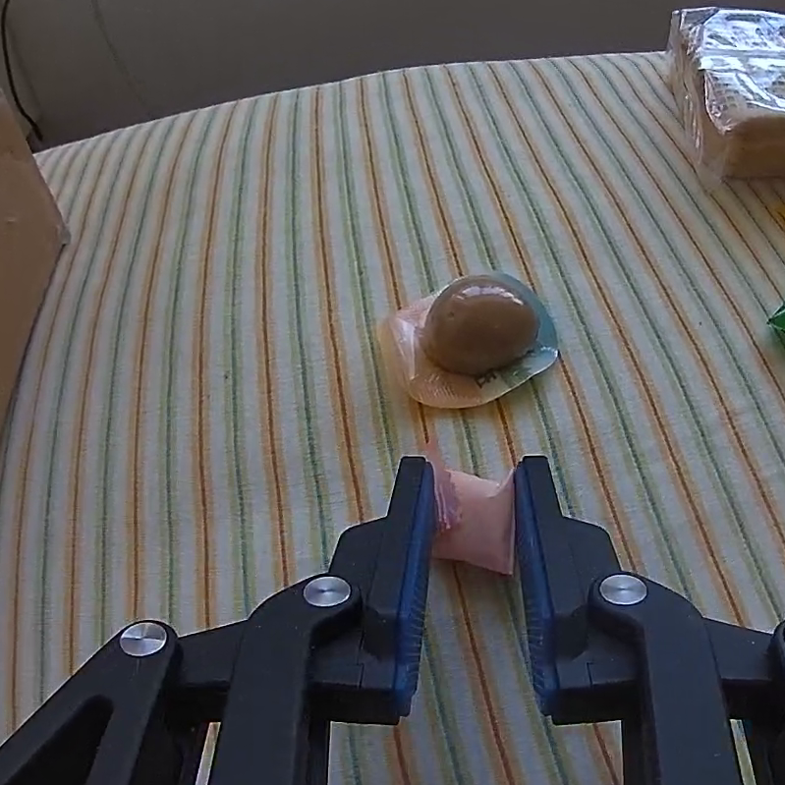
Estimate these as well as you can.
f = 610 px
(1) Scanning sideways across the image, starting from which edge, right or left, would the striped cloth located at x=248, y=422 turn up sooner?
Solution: left
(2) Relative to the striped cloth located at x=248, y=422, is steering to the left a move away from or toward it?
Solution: toward
